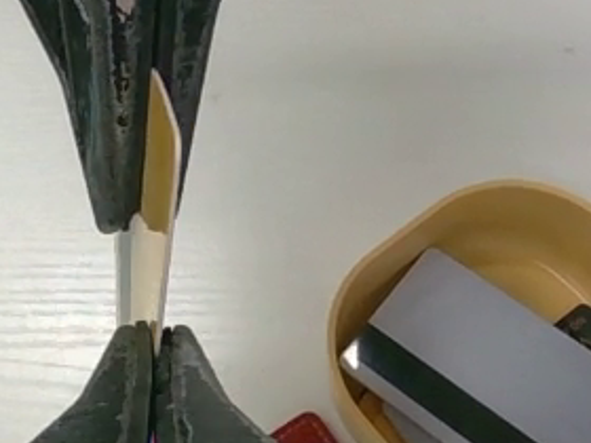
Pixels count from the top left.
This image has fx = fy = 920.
- Which of the spot at (437, 393) and the spot at (302, 55) is at the front, depth-wise?
[A] the spot at (437, 393)
[B] the spot at (302, 55)
- A
- What's the camera depth reading for the spot at (311, 344)?
[A] 32.6 cm
[B] 58.3 cm
[C] 104.2 cm
[D] 18.3 cm
- A
- Let me know the depth of the spot at (62, 330).
[A] 20.7 cm
[B] 32.9 cm
- B
- Give the depth of the spot at (201, 275) relative to the camera.
[A] 33.7 cm
[B] 53.6 cm
[C] 21.2 cm
[D] 13.3 cm
- A
- What depth would a depth sensor at the camera report for the spot at (58, 441)?
[A] 15.0 cm
[B] 9.3 cm
- B
